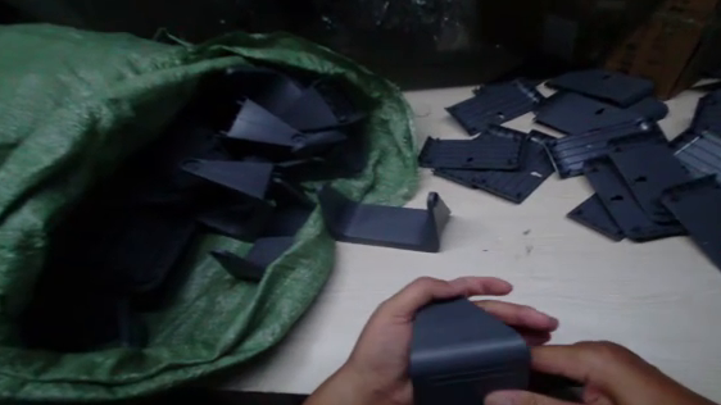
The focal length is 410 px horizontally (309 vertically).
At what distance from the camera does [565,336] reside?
35.4cm

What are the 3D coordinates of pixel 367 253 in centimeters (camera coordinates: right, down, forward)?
(0.9, 8.3, 49.0)

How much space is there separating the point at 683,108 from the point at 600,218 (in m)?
0.31

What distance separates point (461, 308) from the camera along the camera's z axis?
0.27 meters

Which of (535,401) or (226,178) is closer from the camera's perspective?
(535,401)

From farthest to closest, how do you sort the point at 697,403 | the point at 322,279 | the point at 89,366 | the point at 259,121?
1. the point at 259,121
2. the point at 322,279
3. the point at 89,366
4. the point at 697,403

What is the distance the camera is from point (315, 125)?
532 mm

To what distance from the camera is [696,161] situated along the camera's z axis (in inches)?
17.46

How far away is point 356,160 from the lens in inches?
23.61

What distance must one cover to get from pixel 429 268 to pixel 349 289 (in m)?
0.10

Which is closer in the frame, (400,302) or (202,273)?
(400,302)

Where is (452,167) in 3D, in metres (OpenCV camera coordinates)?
(0.125, -0.062, 0.550)

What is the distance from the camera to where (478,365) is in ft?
0.76

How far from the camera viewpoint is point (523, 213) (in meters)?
0.48

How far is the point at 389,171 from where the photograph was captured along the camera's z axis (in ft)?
1.90

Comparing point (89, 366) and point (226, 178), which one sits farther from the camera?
point (226, 178)

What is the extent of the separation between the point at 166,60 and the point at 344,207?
0.28m

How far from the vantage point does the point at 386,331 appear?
25.7 centimetres

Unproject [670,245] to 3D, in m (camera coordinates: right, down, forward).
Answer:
(0.330, 0.060, 0.397)

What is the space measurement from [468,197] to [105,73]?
42.2 cm

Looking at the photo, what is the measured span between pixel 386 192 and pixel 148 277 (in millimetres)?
307

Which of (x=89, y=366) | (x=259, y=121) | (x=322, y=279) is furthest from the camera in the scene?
(x=259, y=121)

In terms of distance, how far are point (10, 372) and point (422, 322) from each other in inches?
11.37
